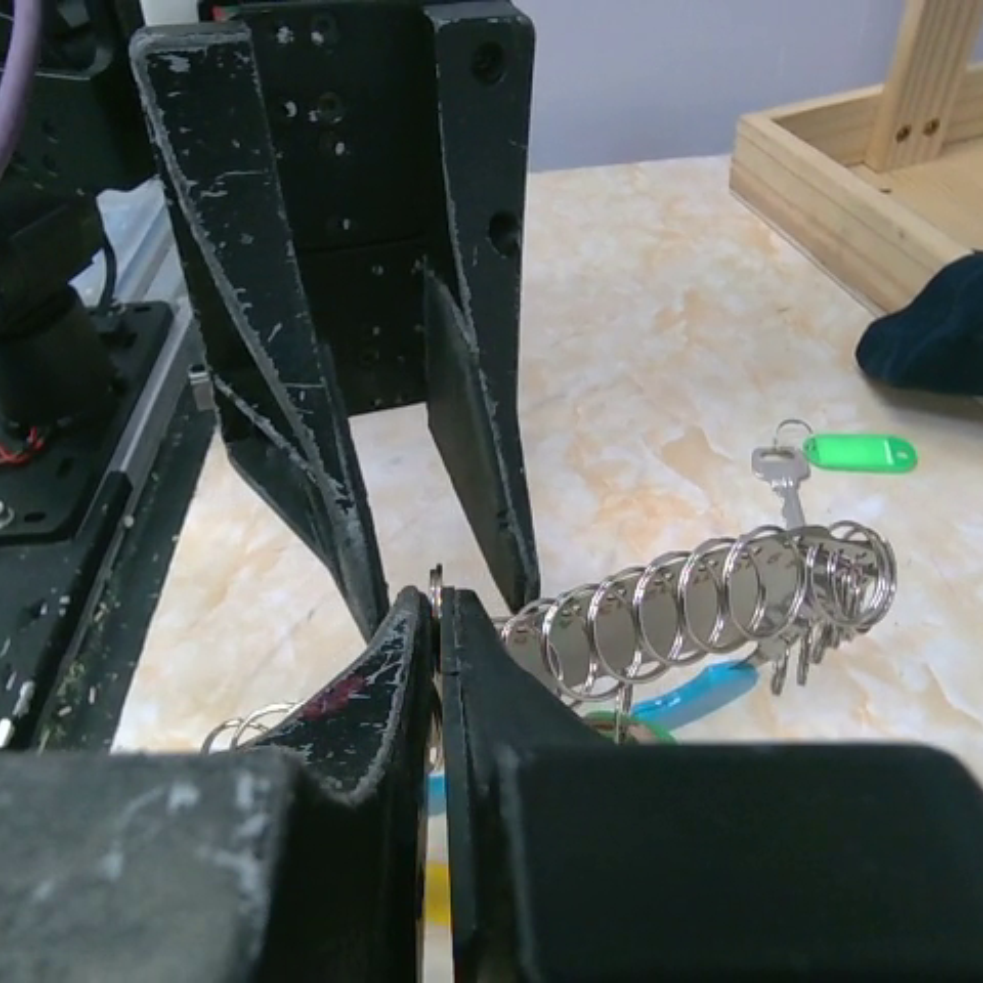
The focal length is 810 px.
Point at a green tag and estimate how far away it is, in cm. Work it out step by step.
Position in the image: (832, 451)
Endpoints: (805, 453), (916, 453)
Span in pixels = 916 - 805 = 111 px
Physical span ≈ 4.9 cm
Distance = focal length * physical span / span in pixels = 810 * 4.9 / 111 = 35.8 cm
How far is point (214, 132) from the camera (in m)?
0.144
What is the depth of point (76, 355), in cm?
41.1
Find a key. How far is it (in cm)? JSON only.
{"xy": [783, 465], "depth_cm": 36.6}
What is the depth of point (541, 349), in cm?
45.0
